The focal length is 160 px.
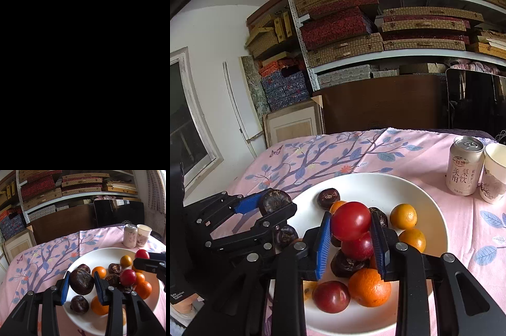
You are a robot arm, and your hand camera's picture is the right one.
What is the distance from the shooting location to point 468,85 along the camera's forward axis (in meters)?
0.567

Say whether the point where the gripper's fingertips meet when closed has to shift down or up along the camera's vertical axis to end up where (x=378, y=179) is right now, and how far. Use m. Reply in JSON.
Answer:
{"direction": "up", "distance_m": 0.023}

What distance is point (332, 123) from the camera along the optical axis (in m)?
1.171

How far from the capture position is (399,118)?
0.951 metres

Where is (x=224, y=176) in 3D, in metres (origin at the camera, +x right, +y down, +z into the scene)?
(-0.966, 0.060, 1.103)

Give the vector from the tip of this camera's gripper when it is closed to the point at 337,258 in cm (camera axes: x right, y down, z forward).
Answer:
(-1.4, 6.6, 4.3)

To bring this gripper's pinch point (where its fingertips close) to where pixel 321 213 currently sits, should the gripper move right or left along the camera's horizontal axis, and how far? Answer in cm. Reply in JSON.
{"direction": "left", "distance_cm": 4.1}

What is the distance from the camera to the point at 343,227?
0.106 meters

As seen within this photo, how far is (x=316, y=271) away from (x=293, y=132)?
1300 millimetres

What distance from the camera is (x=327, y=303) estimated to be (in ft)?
0.373

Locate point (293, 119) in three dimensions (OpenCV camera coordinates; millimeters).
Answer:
(-369, -400, 1232)

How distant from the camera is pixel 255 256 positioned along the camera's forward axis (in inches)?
2.57

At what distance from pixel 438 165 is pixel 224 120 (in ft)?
4.876

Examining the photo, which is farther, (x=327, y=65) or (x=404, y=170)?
(x=327, y=65)

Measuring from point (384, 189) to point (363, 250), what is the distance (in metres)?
0.134

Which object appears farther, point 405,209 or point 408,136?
point 408,136

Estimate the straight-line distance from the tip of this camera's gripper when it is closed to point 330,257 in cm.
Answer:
10.8

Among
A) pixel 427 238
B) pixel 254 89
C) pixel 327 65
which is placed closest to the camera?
pixel 427 238

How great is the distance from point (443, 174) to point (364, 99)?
2.841 feet

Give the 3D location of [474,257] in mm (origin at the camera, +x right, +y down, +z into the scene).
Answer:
(173, 114, 121)

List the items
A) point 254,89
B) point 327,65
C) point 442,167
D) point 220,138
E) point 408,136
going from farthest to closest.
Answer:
point 254,89 > point 220,138 > point 327,65 > point 408,136 > point 442,167

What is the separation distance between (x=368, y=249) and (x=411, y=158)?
0.845ft

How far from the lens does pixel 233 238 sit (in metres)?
0.105

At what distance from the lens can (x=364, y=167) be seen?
0.354 meters

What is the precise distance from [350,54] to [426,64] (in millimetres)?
489

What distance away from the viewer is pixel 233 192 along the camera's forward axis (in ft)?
1.381

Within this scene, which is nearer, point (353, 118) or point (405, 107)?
point (405, 107)
